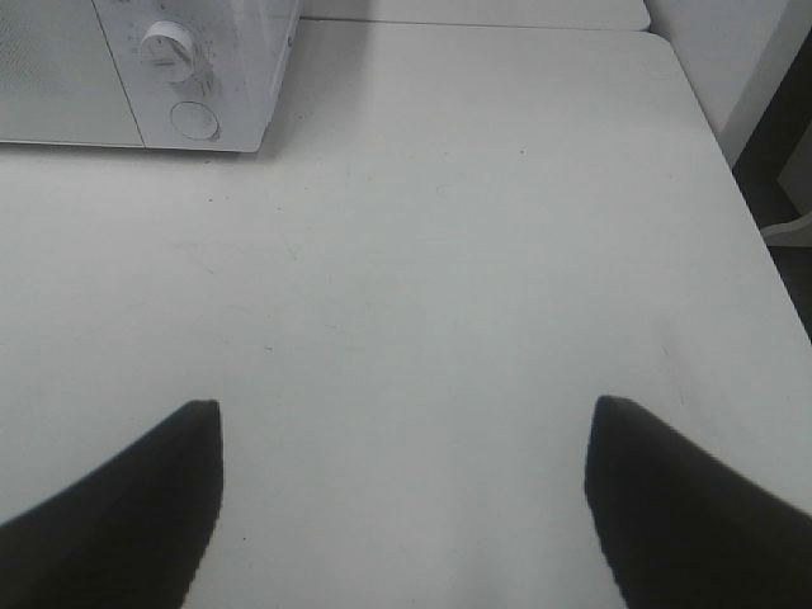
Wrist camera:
Question: To line up sideways with the round button @ (193, 119), should the gripper move to the left or to the right?
A. left
B. right
Answer: A. left

Question: Which way — right or left — should the gripper move to line up with the microwave @ (99, 72)?
A. left
B. right
Answer: A. left

Question: Based on this camera view, which vertical direction (up or down) moves the gripper away from the microwave @ (99, 72)?
A. up
B. down
Answer: B. down

